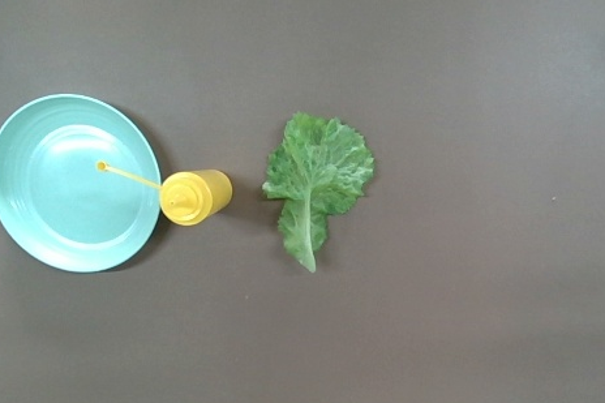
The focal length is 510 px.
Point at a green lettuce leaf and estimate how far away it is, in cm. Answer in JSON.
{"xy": [317, 184], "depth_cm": 56.7}
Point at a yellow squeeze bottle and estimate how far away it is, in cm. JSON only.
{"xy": [193, 197], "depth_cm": 44.3}
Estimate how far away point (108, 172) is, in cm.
58.4
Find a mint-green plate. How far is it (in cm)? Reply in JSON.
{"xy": [72, 184], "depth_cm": 58.7}
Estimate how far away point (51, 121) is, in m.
0.567
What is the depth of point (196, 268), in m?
0.613
